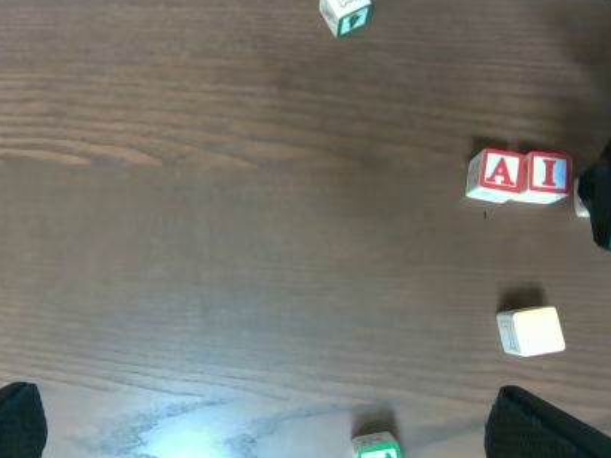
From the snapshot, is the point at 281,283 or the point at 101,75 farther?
the point at 101,75

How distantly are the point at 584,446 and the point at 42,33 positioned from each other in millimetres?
471

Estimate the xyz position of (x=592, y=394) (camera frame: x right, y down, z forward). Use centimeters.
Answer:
(20.7, 12.1, 36.6)

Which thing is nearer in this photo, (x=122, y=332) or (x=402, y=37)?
(x=122, y=332)

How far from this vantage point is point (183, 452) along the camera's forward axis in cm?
34.9

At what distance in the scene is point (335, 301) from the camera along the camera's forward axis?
371 mm

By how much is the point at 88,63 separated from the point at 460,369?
38.8 cm

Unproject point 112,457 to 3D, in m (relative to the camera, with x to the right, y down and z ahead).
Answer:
(-0.145, 0.172, 0.346)

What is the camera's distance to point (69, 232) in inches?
14.70

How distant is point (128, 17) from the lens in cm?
40.6

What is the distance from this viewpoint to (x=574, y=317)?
0.375 m

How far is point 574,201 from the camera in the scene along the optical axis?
38.8cm

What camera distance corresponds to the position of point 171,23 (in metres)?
0.407

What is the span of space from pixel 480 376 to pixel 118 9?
42.0cm

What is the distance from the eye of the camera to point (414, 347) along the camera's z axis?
0.367 meters

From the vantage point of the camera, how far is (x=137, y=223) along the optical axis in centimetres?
37.6

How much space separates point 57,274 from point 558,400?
0.391m

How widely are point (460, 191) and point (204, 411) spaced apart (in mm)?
259

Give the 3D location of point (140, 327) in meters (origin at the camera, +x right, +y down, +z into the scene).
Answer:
(-0.128, 0.077, 0.363)

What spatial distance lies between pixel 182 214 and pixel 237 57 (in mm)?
140
